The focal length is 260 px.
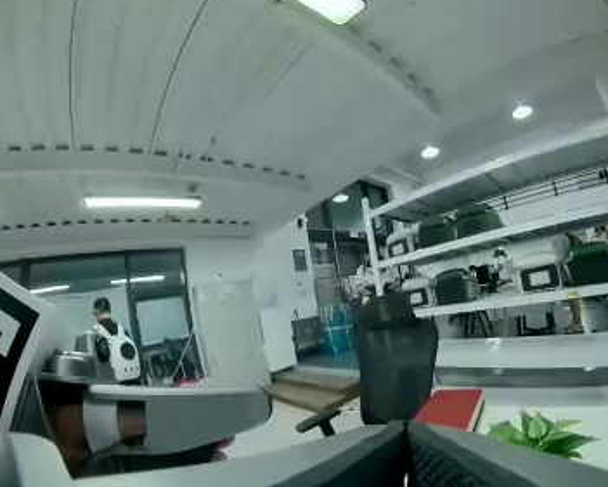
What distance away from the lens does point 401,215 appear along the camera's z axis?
2.12 m

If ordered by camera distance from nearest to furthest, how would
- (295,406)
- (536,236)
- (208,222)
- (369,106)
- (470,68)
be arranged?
1. (536,236)
2. (470,68)
3. (369,106)
4. (295,406)
5. (208,222)

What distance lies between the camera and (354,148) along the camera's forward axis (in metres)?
3.05

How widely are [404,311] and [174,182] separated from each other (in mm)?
3230

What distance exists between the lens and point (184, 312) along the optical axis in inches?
173.03

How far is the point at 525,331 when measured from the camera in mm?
2366

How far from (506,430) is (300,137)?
294.9cm

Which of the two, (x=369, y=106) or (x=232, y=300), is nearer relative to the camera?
(x=369, y=106)

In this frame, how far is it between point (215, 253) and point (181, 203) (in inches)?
75.41

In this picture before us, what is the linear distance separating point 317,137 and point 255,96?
2.777 ft

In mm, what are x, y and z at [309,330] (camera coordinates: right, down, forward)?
(45, 1693, 5110)

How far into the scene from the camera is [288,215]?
14.826ft

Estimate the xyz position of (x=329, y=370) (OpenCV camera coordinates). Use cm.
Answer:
(29.4, 183.5, 358.9)

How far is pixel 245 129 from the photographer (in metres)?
2.62

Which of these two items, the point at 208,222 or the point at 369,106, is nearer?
the point at 369,106

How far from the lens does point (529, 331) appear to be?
2.33m

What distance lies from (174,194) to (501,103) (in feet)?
12.54

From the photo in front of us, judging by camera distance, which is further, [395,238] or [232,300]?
[232,300]

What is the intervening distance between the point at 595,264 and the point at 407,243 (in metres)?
1.32

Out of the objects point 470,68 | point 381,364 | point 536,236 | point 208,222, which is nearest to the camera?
point 381,364

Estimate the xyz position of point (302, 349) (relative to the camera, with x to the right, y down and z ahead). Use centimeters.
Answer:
(-11.3, 200.0, 489.8)

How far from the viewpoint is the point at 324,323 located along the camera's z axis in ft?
15.46

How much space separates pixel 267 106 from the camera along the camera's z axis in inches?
92.28
